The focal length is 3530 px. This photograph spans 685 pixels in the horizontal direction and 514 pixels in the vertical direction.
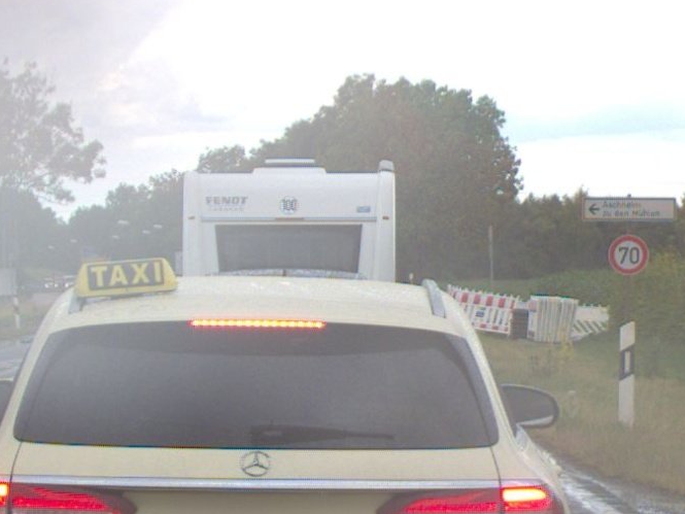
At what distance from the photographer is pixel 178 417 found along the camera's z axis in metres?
9.04

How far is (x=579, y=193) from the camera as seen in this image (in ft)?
174

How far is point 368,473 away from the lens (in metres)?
9.05

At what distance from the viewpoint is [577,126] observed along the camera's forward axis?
2112 inches

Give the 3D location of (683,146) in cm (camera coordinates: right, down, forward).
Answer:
(509, -163, 5283)

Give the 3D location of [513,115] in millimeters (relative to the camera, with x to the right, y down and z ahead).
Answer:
(2568, -2110, 53235)

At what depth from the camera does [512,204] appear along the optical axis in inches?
2090

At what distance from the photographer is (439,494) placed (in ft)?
29.7

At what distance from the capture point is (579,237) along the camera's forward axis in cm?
5311

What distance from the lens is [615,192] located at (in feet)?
173

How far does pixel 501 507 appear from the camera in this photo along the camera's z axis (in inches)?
353
